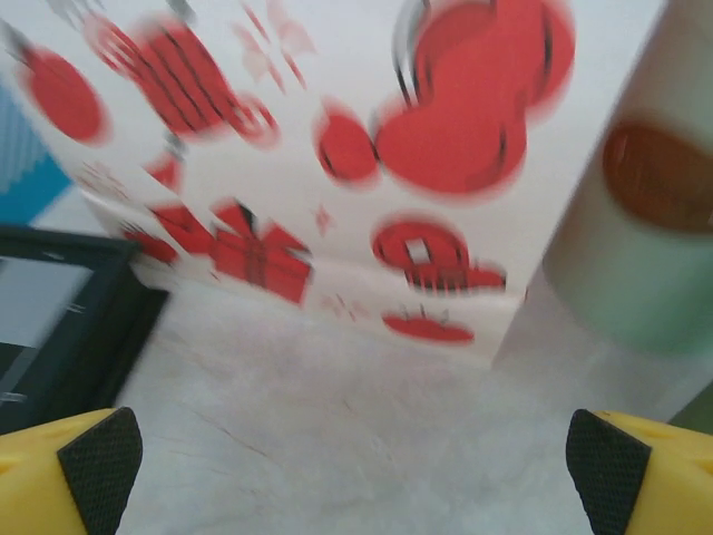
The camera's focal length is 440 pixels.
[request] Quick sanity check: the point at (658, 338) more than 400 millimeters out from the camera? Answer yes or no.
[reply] no
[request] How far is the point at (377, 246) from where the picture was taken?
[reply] Somewhere near 162 millimeters.
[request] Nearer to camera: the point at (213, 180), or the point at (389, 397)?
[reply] the point at (213, 180)
